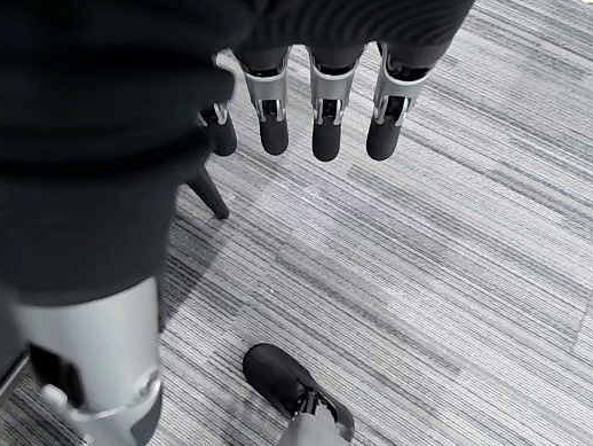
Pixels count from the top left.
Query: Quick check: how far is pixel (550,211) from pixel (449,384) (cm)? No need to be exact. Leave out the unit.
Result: 34
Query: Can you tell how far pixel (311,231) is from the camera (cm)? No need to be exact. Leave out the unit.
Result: 62
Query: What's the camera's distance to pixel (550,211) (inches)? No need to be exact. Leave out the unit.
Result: 24
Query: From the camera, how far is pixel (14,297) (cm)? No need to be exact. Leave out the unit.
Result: 7
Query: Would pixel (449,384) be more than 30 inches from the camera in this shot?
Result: nope
